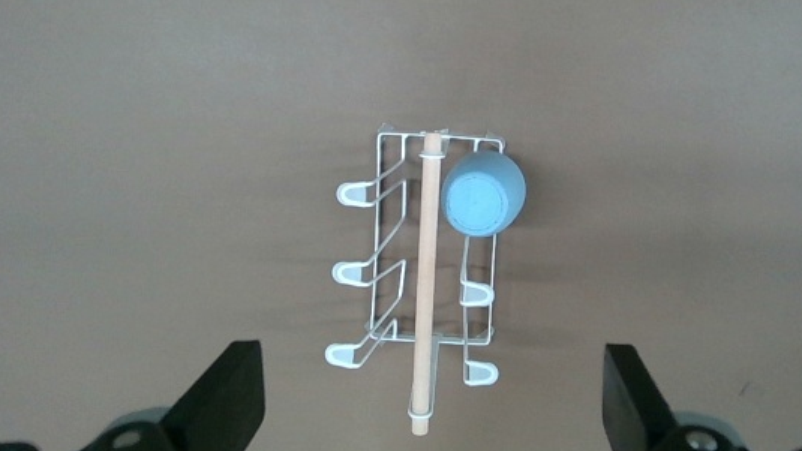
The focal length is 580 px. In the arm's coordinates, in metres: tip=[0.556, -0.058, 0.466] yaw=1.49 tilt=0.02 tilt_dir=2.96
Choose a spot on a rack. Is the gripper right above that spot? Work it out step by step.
Rack: at (475, 295)
Where the gripper would land: (456, 211)
Gap right in the image ≈ 0.015 m
Gap up in the image ≈ -0.072 m
Image right, in the arm's axes = (cos(yaw), sin(yaw)) = (cos(1.49), sin(1.49)) = (0.081, 0.997)
Image up, in the arm's axes = (-sin(yaw), cos(yaw)) = (-0.997, 0.081)
Move = gap right * image right + gap up * image up = 0.015 * (0.081, 0.997) + (-0.072) * (-0.997, 0.081) = (0.073, 0.009) m
Goal = tip + move = (0.556, -0.058) + (0.073, 0.009) = (0.629, -0.049) m
Distance to move = sqrt(0.073^2 + 0.009^2) = 0.074 m
Lined up (within 0.02 m)? 0.074 >= 0.02, so no
